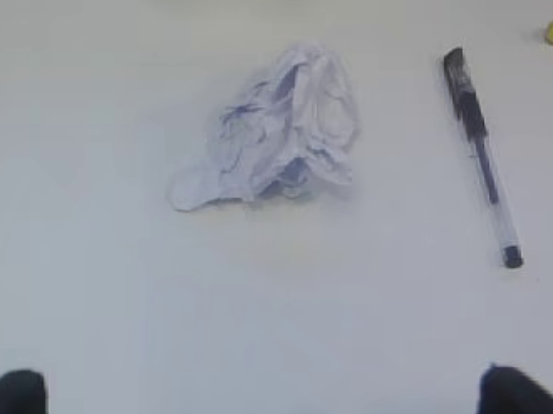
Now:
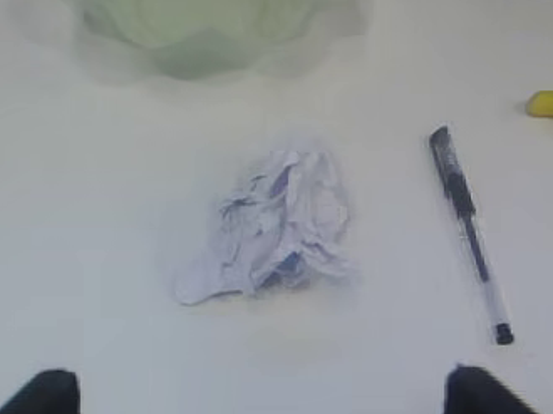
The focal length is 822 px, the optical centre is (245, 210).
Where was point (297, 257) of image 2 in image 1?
[301, 163]
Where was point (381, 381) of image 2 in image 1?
[382, 296]
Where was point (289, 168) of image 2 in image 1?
[296, 68]
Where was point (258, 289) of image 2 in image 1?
[258, 197]
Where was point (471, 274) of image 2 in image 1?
[480, 195]
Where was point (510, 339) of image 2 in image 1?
[519, 262]
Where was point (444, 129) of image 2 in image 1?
[458, 50]
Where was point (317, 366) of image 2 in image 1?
[316, 278]
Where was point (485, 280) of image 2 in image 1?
[494, 202]
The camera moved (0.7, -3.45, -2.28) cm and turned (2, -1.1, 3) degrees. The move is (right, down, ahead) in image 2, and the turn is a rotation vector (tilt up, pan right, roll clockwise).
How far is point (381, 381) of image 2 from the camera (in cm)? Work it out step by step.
Same point in image 1: (382, 296)
Lens distortion: small
Without the rotation = (382, 296) rotated by (-2, 1.1, -3) degrees = (404, 318)
Shift in y = 318 - 381 = -63 px
Pixels from centre = 318 - 210 = 108 px
Depth = (focal length * move down - pixels from centre * move ahead) / shift = (822 * (-3.45) - 108 * (-2.28)) / (-63) = (-2835.9 - (-246.24)) / (-63) = -2589.66 / (-63) = 41.1 cm
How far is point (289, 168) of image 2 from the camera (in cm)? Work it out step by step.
Same point in image 1: (296, 68)
Lens distortion: small
Without the rotation = (296, 68) rotated by (-2, 1.1, -3) degrees = (305, 94)
Shift in y = 94 - 168 = -74 px
Pixels from centre = 94 - 210 = -116 px
Depth = (focal length * move down - pixels from centre * move ahead) / shift = (822 * (-3.45) - (-116) * (-2.28)) / (-74) = (-2835.9 - 264.48) / (-74) = -3100.38 / (-74) = 41.9 cm
